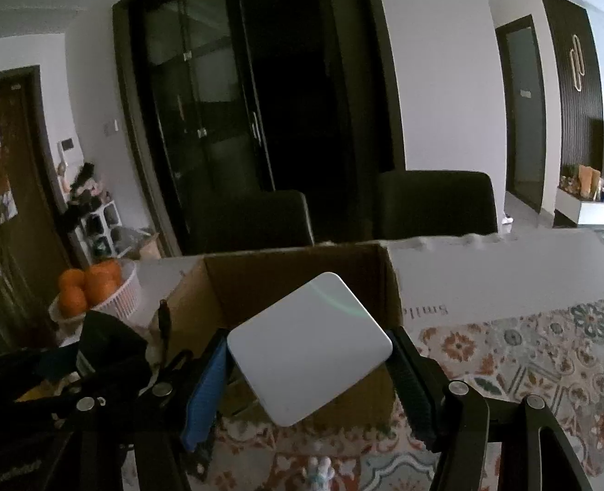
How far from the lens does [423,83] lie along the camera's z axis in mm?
1108

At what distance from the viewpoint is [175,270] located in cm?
68.5

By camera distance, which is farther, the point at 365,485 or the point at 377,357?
the point at 365,485

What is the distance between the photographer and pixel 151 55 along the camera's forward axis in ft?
4.24

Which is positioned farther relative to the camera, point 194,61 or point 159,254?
point 159,254

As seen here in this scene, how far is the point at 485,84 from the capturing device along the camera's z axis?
103.5cm

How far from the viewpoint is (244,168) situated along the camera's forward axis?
5.157 feet

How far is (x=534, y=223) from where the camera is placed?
2.02 metres

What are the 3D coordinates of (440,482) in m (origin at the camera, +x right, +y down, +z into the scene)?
(0.029, 0.050, 0.039)

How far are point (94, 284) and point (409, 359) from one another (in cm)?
58.5

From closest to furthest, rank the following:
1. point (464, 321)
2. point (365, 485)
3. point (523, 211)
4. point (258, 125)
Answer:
point (365, 485) < point (464, 321) < point (258, 125) < point (523, 211)

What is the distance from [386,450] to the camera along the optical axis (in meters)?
0.23

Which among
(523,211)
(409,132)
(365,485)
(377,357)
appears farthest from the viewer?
(523,211)

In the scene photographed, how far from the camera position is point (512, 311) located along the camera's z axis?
350 millimetres

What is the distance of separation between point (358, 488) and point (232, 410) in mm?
162

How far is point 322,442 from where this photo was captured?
0.25 m

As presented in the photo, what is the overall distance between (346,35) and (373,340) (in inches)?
64.20

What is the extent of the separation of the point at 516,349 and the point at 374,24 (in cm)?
141.8

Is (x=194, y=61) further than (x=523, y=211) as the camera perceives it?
No

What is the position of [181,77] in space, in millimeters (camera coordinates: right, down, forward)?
(-716, -1000, 1360)

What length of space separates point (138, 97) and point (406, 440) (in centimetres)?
201.0

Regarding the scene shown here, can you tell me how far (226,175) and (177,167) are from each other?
1.135ft

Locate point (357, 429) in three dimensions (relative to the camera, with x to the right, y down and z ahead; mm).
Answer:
(59, 198, 257)
